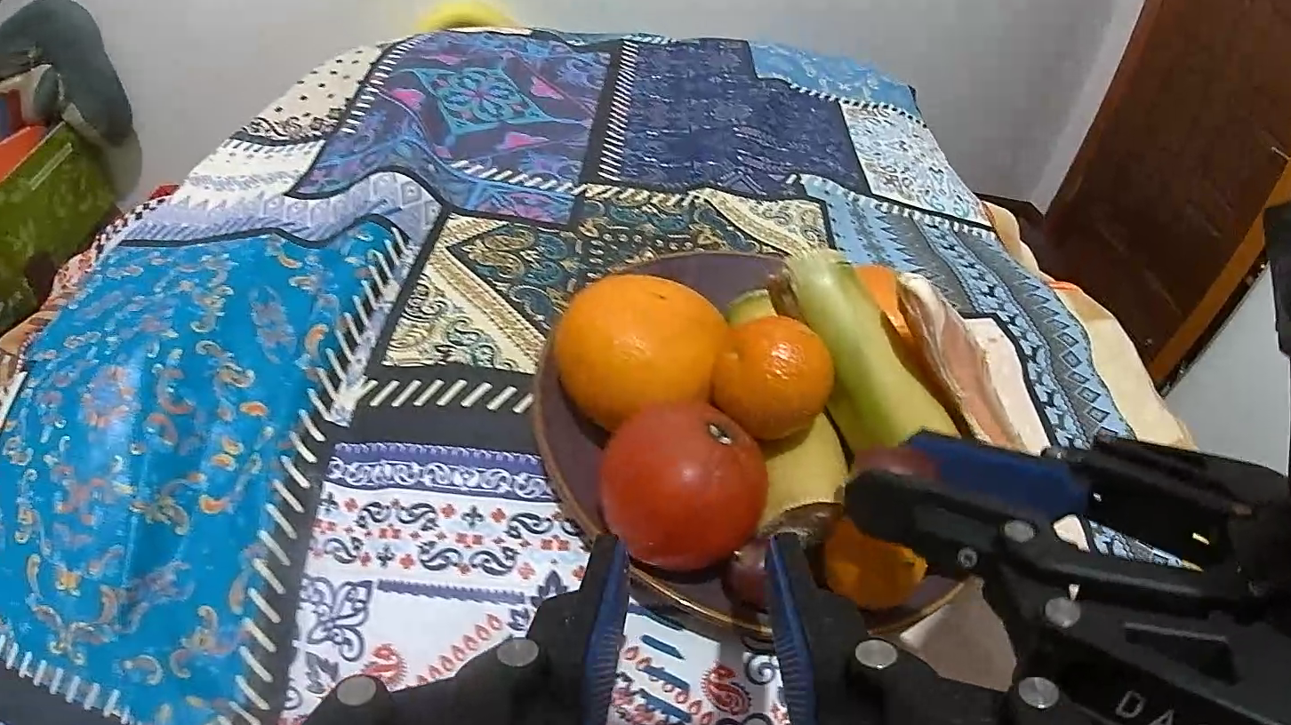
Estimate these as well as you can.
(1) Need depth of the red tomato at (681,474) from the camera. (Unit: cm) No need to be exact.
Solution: 14 centimeters
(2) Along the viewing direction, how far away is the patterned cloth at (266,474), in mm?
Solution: 146 millimeters
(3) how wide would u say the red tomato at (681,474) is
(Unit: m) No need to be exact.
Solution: 0.05 meters
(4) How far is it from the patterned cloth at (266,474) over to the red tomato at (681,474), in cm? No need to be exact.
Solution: 15 centimeters
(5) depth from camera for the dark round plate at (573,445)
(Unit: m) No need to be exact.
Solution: 0.18 meters
